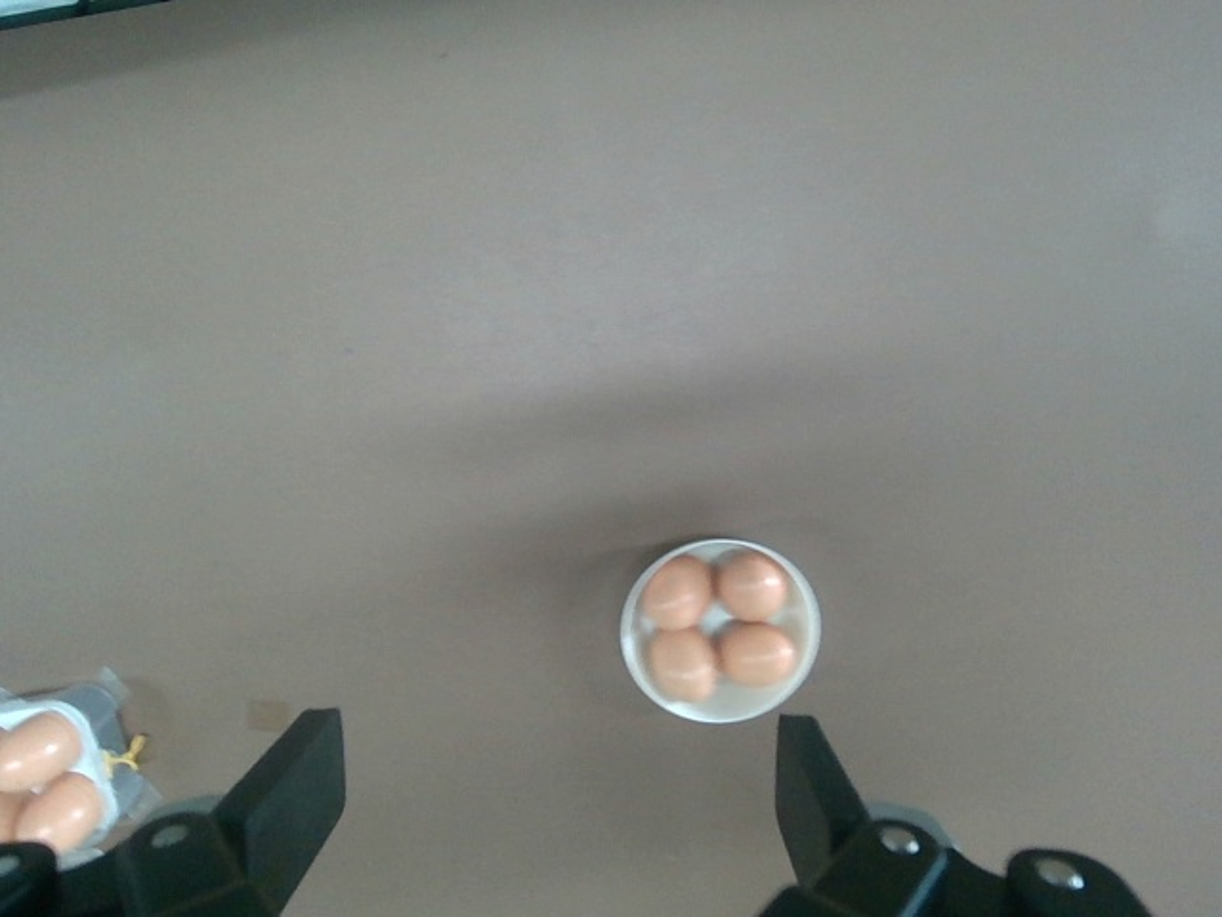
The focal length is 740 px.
**When resizing the outline of the bowl at (732, 702) to match the small oval orange-brown egg at (757, 650), would a scale factor below 1 be an error? Return JSON.**
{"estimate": "no"}

**If someone wrote a plus sign in front of their answer for the length of the small oval orange-brown egg at (757, 650) minus the length of the bowl at (732, 702), did they err? Return JSON.**
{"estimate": "yes"}

